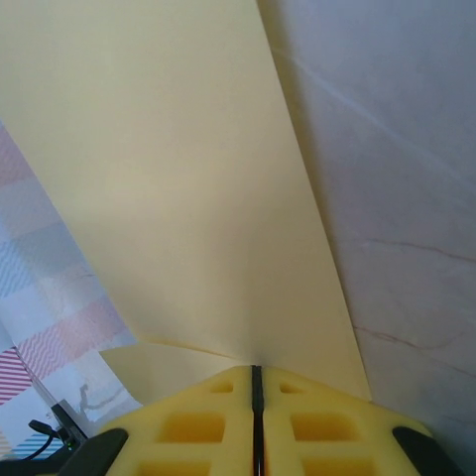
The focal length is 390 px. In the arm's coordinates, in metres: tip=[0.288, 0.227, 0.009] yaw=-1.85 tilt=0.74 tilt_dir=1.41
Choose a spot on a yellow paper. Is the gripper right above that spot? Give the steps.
Yellow paper: pixel (142, 108)
Spot straight below the gripper: (265, 380)
Gap right in the picture ≈ -0.031 m
Gap up in the picture ≈ 0.060 m
Picture right, in the arm's axes = (cos(yaw), sin(yaw)) = (cos(-1.85), sin(-1.85)) = (-0.276, -0.961)
Picture up, in the arm's axes = (-sin(yaw), cos(yaw)) = (0.961, -0.276)
Move = gap right × picture right + gap up × picture up = -0.031 × (-0.276, -0.961) + 0.060 × (0.961, -0.276) = (0.066, 0.013) m
New position = tip + move = (0.288, 0.227) + (0.066, 0.013) = (0.354, 0.240) m
Distance to move = √(0.066² + 0.013²) = 0.067 m
Lined up (within 0.02 m)? 0.067 ≥ 0.02, so no
